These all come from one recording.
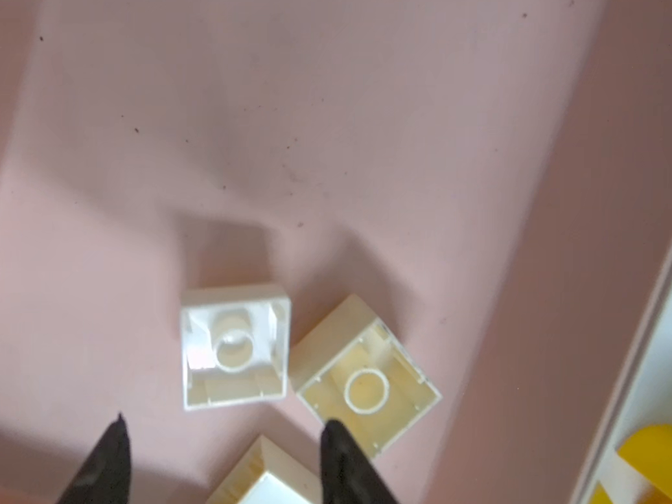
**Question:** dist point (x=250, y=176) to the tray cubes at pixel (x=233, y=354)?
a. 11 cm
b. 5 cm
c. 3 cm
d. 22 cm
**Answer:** b

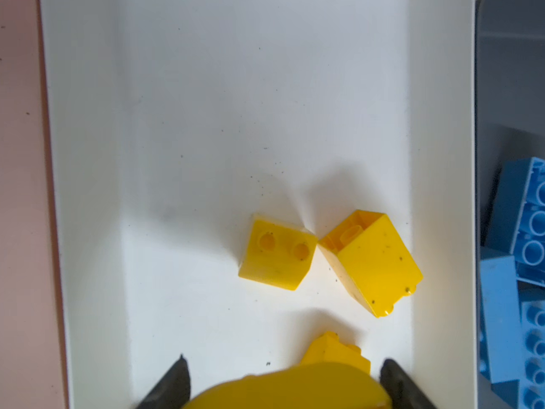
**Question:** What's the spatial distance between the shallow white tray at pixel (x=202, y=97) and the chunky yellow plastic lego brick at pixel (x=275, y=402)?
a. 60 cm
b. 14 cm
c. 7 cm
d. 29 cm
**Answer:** b

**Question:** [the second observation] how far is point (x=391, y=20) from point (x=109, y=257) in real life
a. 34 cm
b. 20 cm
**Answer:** b

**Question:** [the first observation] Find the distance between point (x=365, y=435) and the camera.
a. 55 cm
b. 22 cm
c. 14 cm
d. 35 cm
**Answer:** c

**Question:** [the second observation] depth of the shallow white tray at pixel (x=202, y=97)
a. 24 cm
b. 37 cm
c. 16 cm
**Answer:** c

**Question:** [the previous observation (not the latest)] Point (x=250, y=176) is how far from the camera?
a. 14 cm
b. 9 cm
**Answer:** a

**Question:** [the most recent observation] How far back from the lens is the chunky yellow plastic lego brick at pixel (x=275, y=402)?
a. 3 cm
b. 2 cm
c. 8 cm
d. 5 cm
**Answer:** c

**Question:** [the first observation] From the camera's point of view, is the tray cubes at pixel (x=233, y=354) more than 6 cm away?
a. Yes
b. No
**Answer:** a

